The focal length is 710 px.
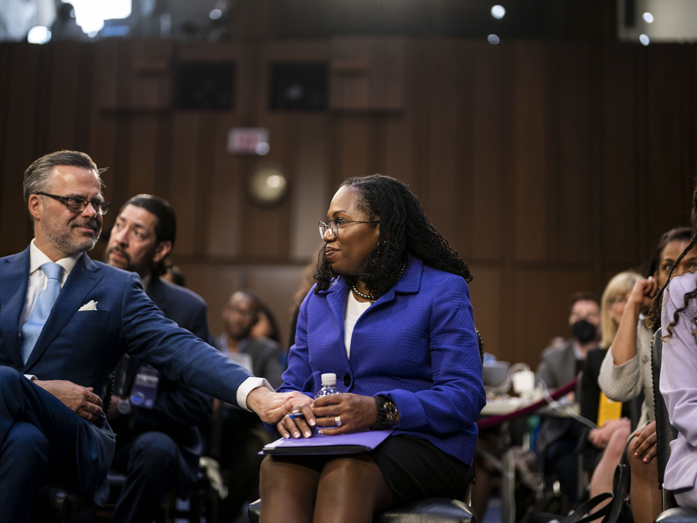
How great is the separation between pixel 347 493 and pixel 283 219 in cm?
595

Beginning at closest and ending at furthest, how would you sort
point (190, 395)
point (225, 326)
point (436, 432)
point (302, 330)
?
point (436, 432), point (302, 330), point (190, 395), point (225, 326)

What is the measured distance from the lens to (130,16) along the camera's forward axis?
7558mm

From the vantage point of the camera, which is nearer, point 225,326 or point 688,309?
point 688,309

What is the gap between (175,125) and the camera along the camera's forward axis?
7.47 m

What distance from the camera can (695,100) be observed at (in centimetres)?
721

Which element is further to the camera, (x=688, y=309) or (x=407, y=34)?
(x=407, y=34)

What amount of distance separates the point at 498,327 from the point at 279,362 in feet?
11.2

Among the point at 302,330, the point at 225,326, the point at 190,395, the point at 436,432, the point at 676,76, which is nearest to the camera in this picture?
the point at 436,432

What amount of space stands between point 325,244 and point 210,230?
543 cm

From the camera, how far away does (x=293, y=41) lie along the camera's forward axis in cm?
744

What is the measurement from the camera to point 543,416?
407cm

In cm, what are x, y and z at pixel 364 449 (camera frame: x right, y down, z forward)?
(4, 42, 158)

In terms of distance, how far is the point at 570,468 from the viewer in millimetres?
3701

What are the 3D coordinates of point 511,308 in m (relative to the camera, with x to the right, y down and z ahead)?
(1.67, 0.48, 7.17)

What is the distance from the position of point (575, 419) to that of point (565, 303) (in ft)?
11.4

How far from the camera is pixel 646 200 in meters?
7.21

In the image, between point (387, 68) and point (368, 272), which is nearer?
point (368, 272)

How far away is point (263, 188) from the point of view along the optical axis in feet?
24.2

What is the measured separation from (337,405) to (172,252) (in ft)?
19.6

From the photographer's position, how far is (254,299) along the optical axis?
492 cm

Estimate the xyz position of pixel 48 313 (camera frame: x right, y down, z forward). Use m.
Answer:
(-0.91, 0.16, 2.17)

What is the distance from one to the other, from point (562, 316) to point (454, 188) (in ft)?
5.59
